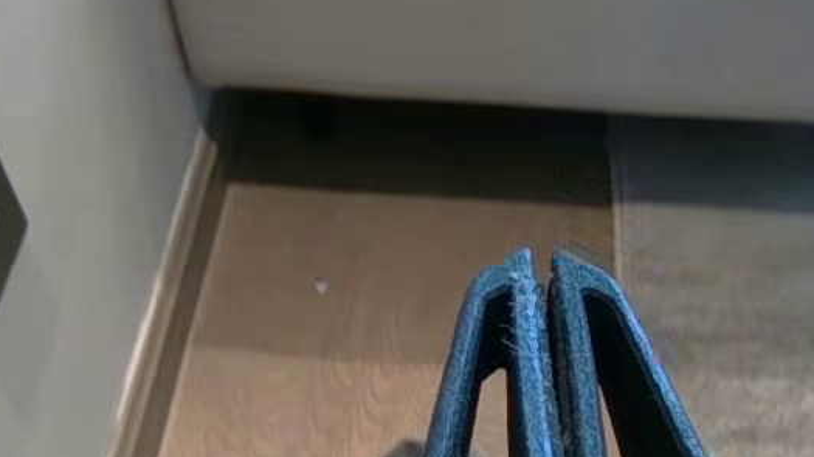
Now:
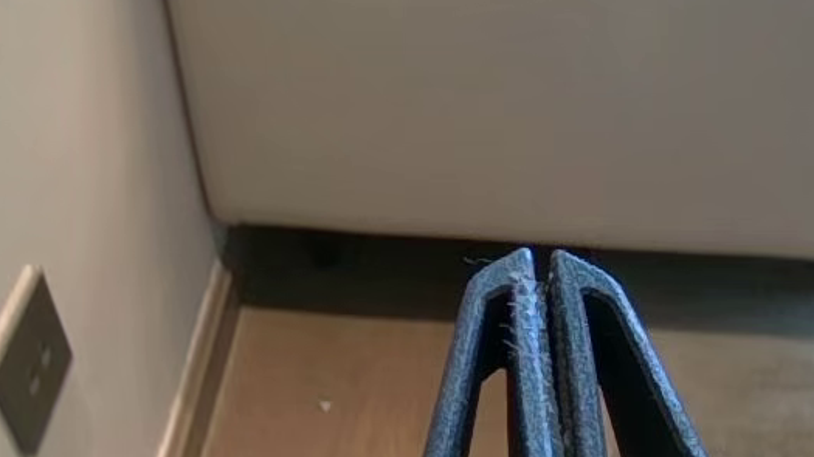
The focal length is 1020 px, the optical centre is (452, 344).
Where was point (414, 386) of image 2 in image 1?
[417, 268]
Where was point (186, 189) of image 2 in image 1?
[161, 45]
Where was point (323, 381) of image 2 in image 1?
[317, 262]
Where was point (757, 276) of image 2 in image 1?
[788, 149]
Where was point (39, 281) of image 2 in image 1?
out of view
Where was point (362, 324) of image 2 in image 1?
[359, 200]
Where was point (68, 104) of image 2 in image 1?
out of view
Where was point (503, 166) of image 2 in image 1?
[514, 17]
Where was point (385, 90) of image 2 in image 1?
out of view
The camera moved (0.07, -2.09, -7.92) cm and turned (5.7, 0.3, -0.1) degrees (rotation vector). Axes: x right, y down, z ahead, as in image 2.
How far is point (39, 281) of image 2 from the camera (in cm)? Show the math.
Same point in image 1: out of view, so can't triangulate
Estimated depth ≈ 60.9 cm
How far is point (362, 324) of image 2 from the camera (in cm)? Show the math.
Same point in image 1: (359, 200)
Lens distortion: small
Without the rotation = (359, 200) rotated by (-5.7, -0.3, 0.1) degrees = (355, 302)
Parallax in y = 302 - 324 = -22 px
Pixels from centre = 302 - 344 = -42 px
Depth = (focal length · move down - pixels from centre · move ahead) / parallax = (1020 · (-2.09) - (-42) · (-7.92)) / (-22) = (-2131.8 - 332.64) / (-22) = -2464.44 / (-22) = 112.0 cm
